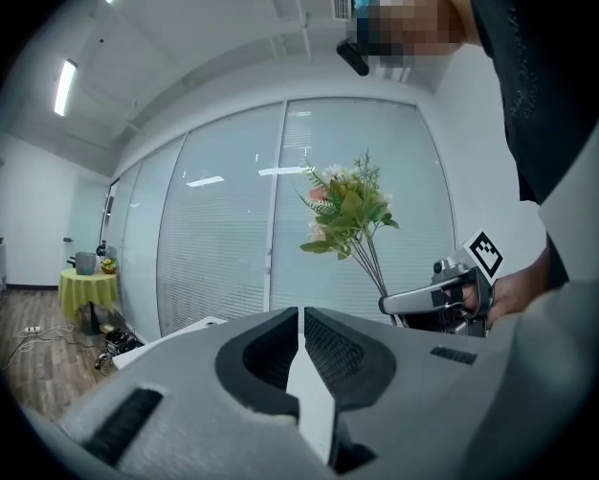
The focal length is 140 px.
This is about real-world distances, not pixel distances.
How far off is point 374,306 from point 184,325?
1.283 m

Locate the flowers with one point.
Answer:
(344, 209)

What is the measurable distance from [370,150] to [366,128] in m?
0.192

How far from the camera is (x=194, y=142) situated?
0.993 m

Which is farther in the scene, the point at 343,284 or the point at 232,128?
the point at 232,128

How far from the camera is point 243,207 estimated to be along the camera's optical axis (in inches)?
32.16

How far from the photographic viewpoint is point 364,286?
66.5 centimetres

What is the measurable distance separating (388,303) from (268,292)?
2.177ft

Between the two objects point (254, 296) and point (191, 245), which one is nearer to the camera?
point (254, 296)

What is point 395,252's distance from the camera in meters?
0.658

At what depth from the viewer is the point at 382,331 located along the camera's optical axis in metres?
0.064

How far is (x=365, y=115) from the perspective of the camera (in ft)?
2.521

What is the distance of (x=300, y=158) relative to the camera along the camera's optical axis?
796mm

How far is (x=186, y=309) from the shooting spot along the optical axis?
0.818m

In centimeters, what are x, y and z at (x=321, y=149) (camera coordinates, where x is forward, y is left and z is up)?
(78.2, -13.0, 54.4)

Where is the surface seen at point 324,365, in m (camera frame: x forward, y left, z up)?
(0.075, -0.016, -0.081)

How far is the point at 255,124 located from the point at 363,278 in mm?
1269
